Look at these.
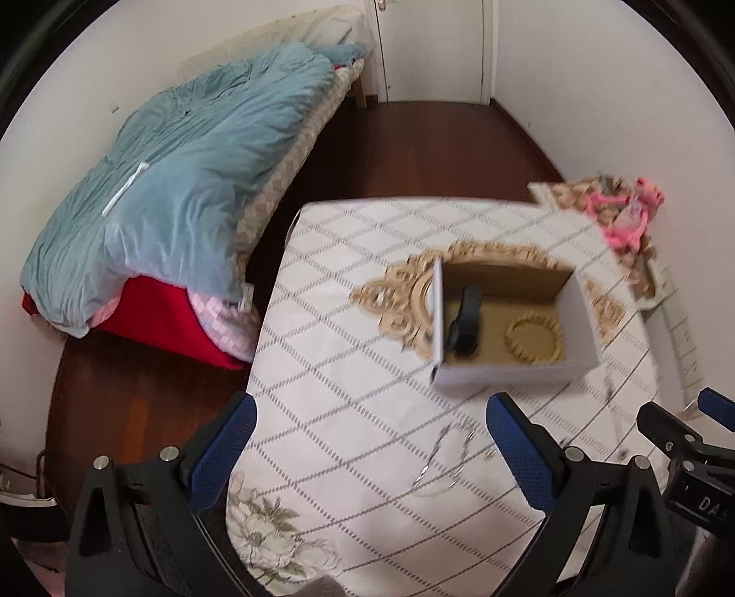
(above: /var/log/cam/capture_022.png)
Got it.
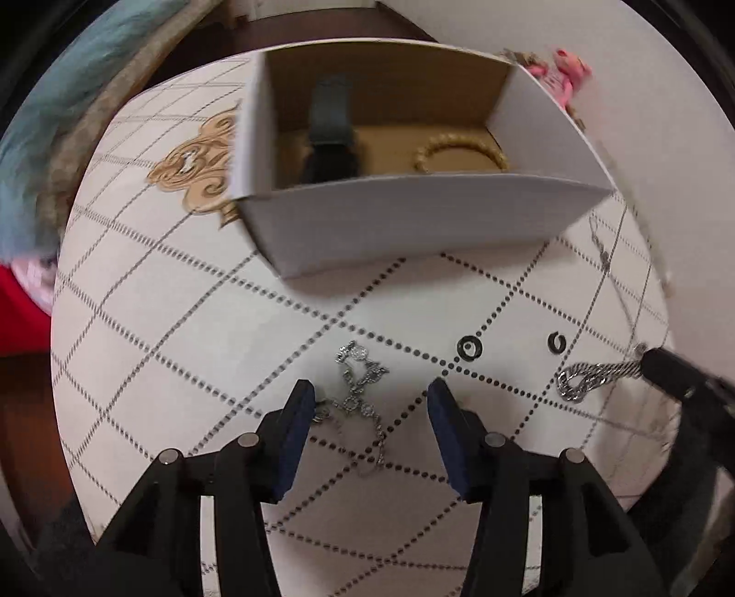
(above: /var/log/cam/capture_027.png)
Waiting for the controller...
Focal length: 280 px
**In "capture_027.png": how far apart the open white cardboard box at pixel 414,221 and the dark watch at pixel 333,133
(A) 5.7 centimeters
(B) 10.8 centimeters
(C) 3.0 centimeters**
(A) 5.7 centimeters

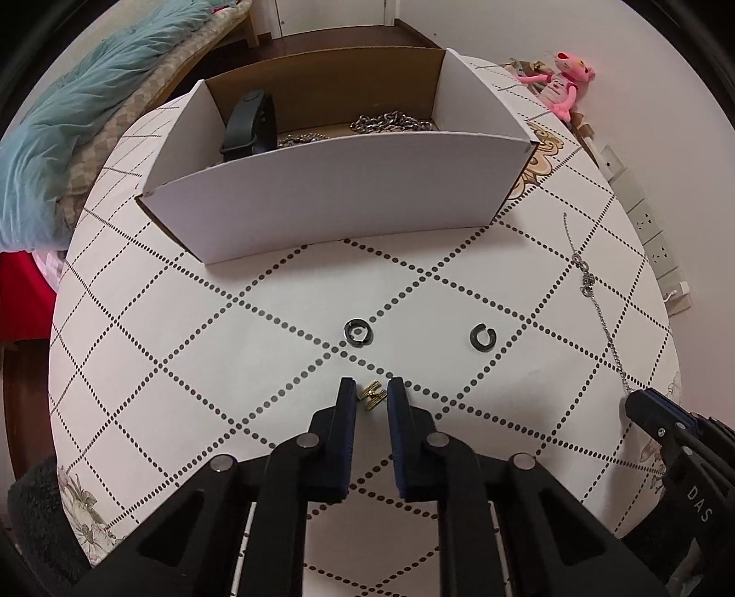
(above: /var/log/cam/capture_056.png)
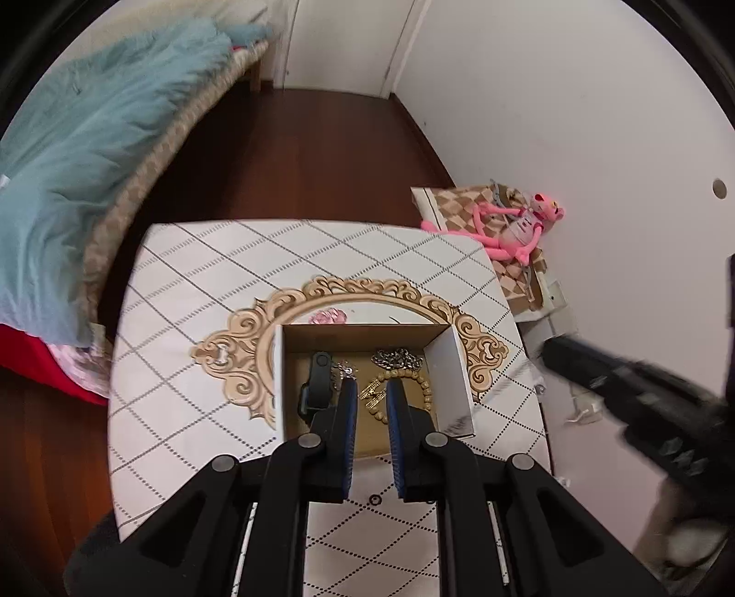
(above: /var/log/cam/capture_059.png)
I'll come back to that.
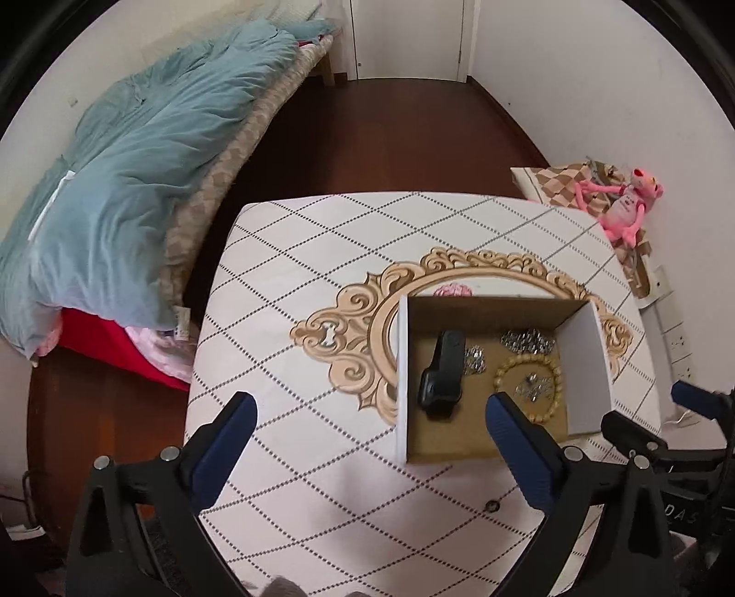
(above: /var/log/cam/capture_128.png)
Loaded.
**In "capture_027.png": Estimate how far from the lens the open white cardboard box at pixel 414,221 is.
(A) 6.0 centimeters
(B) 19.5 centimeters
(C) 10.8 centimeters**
(C) 10.8 centimeters

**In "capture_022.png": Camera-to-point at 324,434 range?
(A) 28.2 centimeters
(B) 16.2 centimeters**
(A) 28.2 centimeters

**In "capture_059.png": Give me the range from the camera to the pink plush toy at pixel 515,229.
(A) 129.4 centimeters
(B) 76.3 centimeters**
(B) 76.3 centimeters

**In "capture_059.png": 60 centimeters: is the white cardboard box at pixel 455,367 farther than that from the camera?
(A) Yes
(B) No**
(B) No

